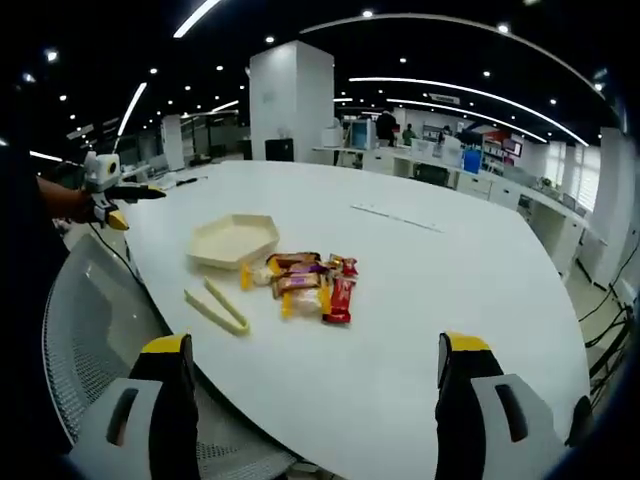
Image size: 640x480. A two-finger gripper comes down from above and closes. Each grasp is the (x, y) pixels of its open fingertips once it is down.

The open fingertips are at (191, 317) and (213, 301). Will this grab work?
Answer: No

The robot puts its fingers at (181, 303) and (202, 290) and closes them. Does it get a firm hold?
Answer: Yes

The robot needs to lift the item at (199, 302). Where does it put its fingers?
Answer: [[186, 306], [200, 291]]

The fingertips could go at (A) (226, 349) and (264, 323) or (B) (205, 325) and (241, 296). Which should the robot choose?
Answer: B

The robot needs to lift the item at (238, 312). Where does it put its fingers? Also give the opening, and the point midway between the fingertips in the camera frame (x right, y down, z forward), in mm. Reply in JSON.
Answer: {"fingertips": [[215, 321], [235, 301]], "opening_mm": 48, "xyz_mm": [-134, 100, 282]}

